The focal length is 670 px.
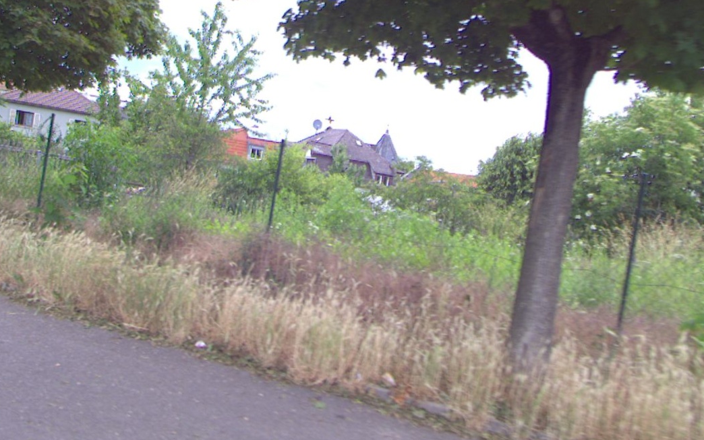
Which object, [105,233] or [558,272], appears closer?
[558,272]

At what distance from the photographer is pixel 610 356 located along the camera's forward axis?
16.3 feet

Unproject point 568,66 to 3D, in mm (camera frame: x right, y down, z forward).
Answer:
(1305, -901, 4148)

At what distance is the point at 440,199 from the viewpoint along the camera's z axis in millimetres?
20957

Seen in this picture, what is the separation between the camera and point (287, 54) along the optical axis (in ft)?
16.7

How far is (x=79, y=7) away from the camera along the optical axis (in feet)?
24.1

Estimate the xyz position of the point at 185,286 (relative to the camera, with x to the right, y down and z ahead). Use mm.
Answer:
(-1477, 571, 5801)

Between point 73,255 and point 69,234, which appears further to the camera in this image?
point 69,234

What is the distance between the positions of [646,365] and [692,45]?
2.13m

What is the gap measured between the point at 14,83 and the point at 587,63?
7178 mm

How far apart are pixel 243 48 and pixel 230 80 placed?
3.89ft

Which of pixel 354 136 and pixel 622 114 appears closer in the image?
pixel 622 114

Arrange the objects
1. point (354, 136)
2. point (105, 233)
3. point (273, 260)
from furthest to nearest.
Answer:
1. point (354, 136)
2. point (105, 233)
3. point (273, 260)

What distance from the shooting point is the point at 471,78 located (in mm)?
5548

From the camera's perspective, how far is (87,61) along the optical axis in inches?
296

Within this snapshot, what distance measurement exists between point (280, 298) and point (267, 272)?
297 mm

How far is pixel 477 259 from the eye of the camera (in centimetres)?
965

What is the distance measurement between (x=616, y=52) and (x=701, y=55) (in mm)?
837

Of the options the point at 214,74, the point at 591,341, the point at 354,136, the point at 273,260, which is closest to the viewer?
the point at 591,341

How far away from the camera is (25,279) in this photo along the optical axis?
19.9 ft

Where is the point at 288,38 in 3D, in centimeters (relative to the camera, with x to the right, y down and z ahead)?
(-46, -127, 475)

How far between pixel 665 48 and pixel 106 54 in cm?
590

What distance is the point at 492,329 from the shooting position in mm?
5383
